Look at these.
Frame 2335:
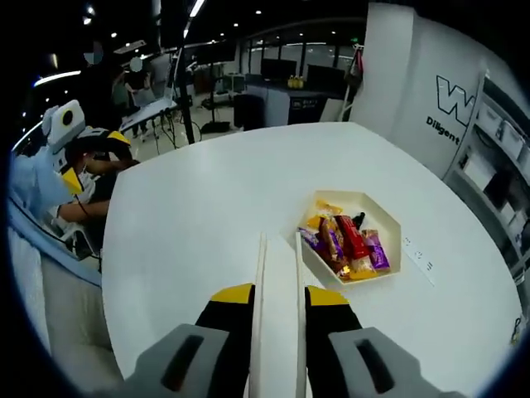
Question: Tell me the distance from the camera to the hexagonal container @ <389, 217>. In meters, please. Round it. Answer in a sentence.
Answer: Looking through the camera, the hexagonal container @ <389, 217> is about 0.31 m away.

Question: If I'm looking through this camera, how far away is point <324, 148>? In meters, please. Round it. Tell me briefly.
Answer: The scene depth at point <324, 148> is 0.57 m.

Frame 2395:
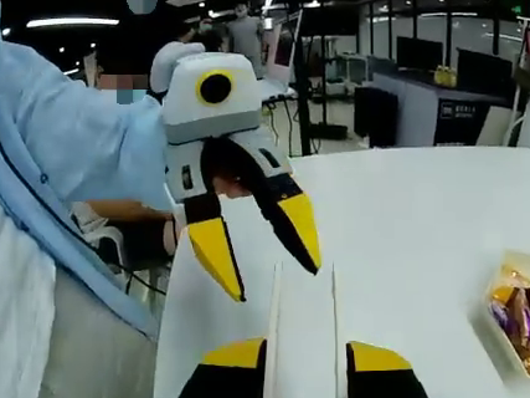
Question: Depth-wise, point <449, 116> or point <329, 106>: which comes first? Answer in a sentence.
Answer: Between point <449, 116> and point <329, 106>, the one that comes first in depth is point <449, 116>.

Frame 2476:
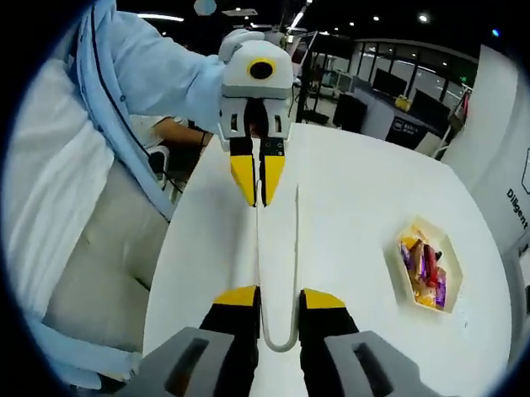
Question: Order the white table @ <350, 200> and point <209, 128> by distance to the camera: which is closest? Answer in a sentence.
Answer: Looking at the white table @ <350, 200> and point <209, 128>, the camera sits closer to point <209, 128>.

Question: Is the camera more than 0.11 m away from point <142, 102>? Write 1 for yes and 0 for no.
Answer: 1

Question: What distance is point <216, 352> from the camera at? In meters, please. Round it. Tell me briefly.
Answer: The image puts point <216, 352> at a depth of 0.04 m.

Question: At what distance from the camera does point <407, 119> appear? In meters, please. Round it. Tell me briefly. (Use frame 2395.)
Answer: Point <407, 119> lies at roughly 2.15 m from the camera.

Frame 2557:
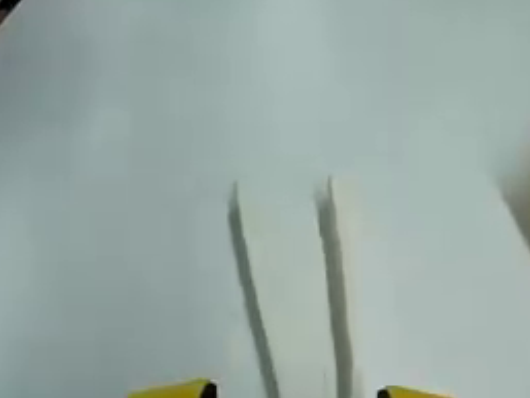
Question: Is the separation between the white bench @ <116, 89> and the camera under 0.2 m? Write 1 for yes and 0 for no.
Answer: 0

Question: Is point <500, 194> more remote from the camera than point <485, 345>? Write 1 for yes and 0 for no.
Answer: 1

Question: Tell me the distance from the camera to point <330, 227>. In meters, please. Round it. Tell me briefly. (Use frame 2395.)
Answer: The camera is separated from point <330, 227> by 0.40 m.

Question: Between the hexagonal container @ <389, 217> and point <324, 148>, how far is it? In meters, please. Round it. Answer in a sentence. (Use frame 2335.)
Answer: A string stretched from point <324, 148> to the hexagonal container @ <389, 217> would measure 0.35 m.

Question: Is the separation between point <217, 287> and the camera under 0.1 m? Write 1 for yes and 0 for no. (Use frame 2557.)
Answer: 0

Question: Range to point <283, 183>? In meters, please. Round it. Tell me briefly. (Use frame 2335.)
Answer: Point <283, 183> is at a depth of 0.41 m.

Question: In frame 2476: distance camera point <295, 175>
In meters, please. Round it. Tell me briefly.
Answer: Point <295, 175> sits 0.38 m from the camera.

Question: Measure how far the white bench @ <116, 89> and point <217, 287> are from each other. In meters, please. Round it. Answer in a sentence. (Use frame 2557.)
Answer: The 3D distance between the white bench @ <116, 89> and point <217, 287> comes to 0.16 m.

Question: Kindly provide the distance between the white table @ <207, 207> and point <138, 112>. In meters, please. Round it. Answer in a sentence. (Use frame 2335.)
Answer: As the crow flies, the white table @ <207, 207> to point <138, 112> is 0.74 m.

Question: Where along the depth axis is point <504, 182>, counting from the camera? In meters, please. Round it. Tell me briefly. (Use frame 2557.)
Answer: The range from the camera to point <504, 182> is 0.22 m.

